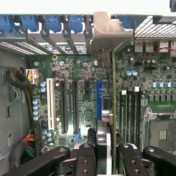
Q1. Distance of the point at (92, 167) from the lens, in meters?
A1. 0.077m

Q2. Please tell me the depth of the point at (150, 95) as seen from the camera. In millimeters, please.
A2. 243mm

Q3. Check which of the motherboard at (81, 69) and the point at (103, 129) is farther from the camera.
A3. The motherboard at (81, 69)

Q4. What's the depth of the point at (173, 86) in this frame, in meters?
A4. 0.247m

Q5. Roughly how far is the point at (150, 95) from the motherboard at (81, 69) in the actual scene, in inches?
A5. 5.0in

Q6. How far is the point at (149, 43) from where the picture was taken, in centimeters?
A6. 22.6cm

